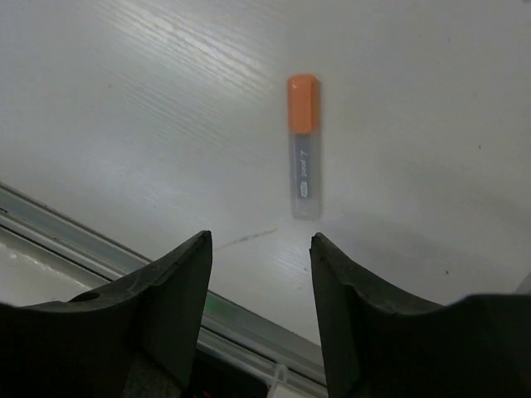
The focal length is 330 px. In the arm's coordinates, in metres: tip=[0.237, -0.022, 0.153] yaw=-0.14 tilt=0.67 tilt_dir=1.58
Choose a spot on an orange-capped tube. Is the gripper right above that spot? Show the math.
Orange-capped tube: pixel (303, 86)
Going straight down, the gripper lands at: (286, 185)
Error right in the image ≈ 0.014 m
Error up in the image ≈ 0.081 m
Image right, in the arm's axes = (cos(yaw), sin(yaw)) = (cos(-0.14), sin(-0.14)) = (0.990, -0.140)
Image up, in the arm's axes = (-sin(yaw), cos(yaw)) = (0.140, 0.990)
Move = error right · image right + error up · image up = 0.014 · (0.990, -0.140) + 0.081 · (0.140, 0.990) = (0.025, 0.078) m
New position = tip + move = (0.237, -0.022) + (0.025, 0.078) = (0.262, 0.056) m
Length of the move = √(0.025² + 0.078²) = 0.082 m
Lined up (within 0.02 m)? 0.082 ≥ 0.02, so no
